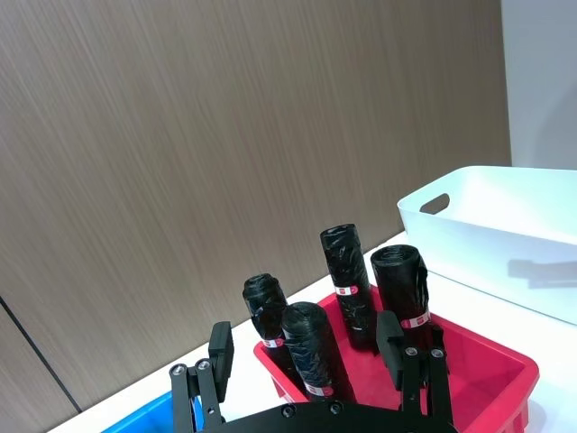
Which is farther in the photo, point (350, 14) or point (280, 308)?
point (350, 14)

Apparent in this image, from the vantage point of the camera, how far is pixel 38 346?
46.7 cm

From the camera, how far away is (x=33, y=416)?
476mm

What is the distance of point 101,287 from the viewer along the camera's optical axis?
0.492 m

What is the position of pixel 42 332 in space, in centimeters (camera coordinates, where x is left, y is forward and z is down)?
(32.8, 46.7, 16.1)

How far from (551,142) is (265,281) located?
28.49 inches

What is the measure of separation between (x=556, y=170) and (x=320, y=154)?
353mm

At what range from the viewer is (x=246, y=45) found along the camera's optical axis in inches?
21.02

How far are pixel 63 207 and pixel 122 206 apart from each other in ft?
0.230

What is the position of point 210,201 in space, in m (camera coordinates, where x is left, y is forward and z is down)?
(0.122, 0.544, -0.015)

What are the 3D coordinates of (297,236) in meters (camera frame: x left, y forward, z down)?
(-0.012, 0.621, 0.045)

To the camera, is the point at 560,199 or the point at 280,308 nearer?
the point at 280,308

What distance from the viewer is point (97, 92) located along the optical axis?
0.460m

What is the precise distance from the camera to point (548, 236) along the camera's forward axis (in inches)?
22.09

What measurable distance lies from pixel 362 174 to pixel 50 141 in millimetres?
490

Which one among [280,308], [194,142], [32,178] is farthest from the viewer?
[194,142]

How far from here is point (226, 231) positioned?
0.563 m

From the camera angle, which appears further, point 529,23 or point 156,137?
point 529,23

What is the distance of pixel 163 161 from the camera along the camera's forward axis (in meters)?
0.507

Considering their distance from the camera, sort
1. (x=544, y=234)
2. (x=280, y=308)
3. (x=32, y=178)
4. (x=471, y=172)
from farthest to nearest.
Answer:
1. (x=471, y=172)
2. (x=544, y=234)
3. (x=32, y=178)
4. (x=280, y=308)

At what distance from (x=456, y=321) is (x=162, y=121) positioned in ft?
1.583

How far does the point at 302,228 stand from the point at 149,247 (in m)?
0.252

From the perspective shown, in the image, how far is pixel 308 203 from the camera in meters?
0.621
